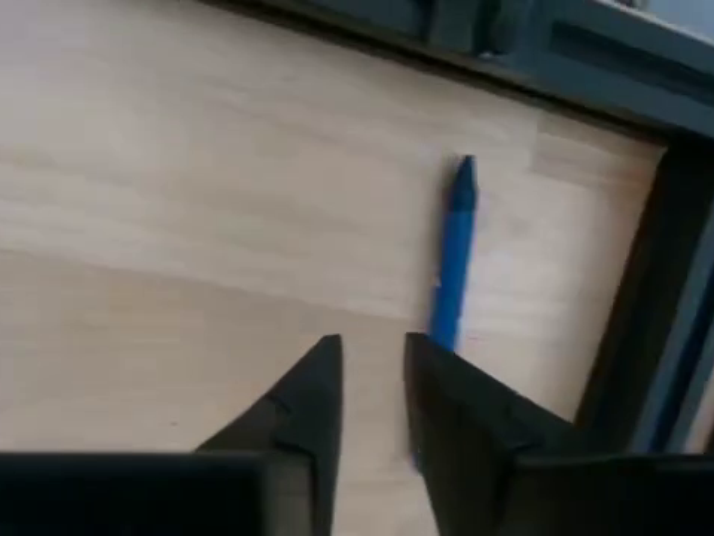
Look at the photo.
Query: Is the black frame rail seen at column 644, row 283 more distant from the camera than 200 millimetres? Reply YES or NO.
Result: NO
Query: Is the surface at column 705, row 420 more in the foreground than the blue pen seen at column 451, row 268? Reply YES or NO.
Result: NO
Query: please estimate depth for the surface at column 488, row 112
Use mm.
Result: 128 millimetres
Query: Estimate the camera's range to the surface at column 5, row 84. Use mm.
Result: 97 millimetres
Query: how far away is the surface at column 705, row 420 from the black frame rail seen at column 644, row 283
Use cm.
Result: 6.5 centimetres
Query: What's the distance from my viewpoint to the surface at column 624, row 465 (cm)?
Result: 4.0 centimetres
